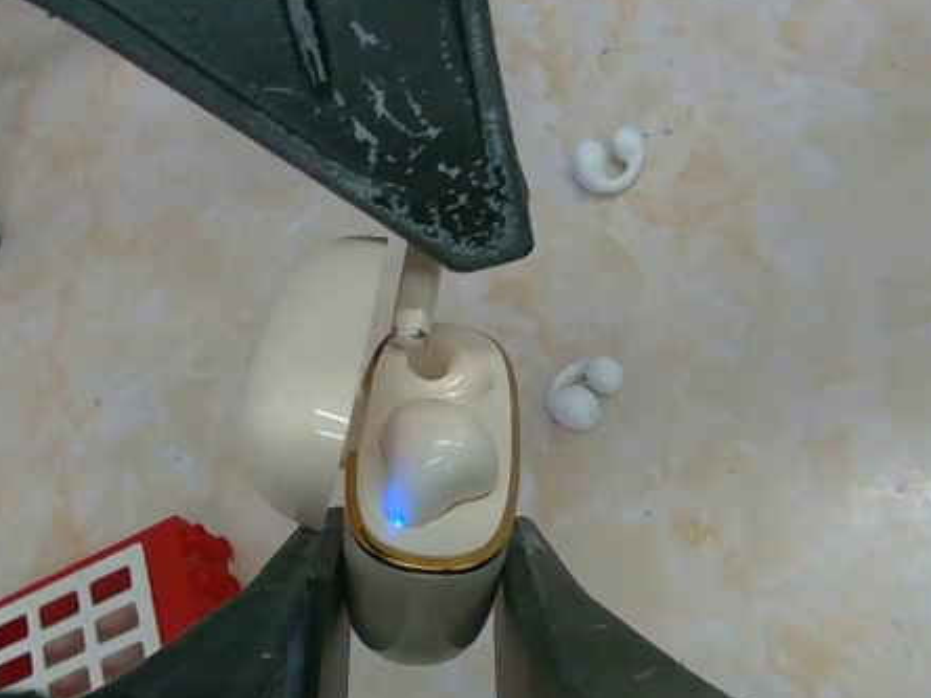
For the log: distance between the lid at <321, 330> and the white earbud at <586, 380>?
A) 21 centimeters B) 13 centimeters
Answer: A
Is it the lid or the white earbud at <586, 380> that's farther from the camera?
A) the white earbud B) the lid
Answer: A
